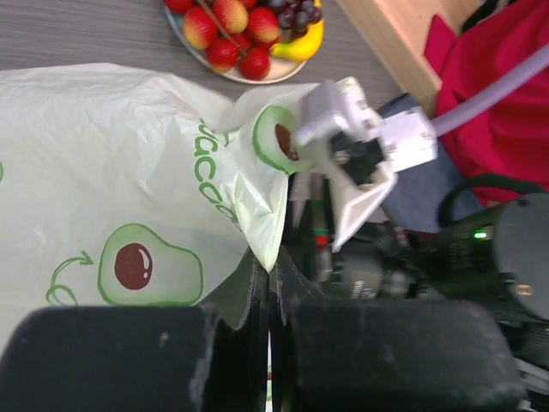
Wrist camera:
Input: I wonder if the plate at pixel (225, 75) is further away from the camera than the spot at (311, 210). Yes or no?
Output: yes
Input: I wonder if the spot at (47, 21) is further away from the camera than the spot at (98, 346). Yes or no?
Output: yes
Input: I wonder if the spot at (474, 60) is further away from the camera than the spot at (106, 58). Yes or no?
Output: yes
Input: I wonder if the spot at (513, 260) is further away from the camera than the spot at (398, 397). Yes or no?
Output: yes
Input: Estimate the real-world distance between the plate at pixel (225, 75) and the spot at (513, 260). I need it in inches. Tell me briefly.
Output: Around 14.4 inches.
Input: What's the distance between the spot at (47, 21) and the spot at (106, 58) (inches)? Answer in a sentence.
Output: It's about 2.5 inches.
